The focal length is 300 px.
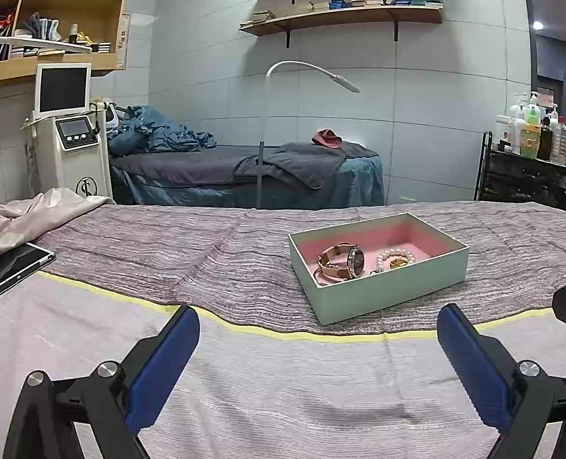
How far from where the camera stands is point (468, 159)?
1.25 m

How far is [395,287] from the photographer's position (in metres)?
0.30

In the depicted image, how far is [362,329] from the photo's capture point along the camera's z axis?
0.934ft

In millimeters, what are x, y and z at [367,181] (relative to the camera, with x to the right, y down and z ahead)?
(345, -198, 1177)

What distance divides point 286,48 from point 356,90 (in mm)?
723

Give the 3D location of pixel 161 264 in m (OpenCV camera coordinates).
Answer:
(-0.183, 0.053, 0.416)

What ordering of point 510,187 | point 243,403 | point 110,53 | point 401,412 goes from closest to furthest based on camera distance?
point 401,412, point 243,403, point 510,187, point 110,53

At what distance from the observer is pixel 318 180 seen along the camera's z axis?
1.02 m

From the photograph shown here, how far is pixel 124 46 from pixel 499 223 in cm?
308.8

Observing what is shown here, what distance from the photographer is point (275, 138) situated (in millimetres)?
1857

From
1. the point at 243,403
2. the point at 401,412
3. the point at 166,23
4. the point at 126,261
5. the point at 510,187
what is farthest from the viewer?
the point at 166,23

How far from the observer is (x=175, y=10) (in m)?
2.05

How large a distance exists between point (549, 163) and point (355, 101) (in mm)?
1080

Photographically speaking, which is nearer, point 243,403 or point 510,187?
point 243,403

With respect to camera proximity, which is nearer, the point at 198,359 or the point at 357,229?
the point at 198,359

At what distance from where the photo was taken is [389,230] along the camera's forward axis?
1.458ft

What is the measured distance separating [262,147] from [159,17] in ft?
8.15

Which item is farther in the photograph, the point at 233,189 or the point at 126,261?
the point at 233,189

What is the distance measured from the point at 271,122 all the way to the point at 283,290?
1667 millimetres

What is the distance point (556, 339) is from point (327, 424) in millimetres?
239

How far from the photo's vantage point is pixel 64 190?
0.73 meters

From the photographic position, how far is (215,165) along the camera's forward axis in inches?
48.70

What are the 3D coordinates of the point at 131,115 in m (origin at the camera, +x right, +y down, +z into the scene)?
(-1.078, -0.770, 1.768)
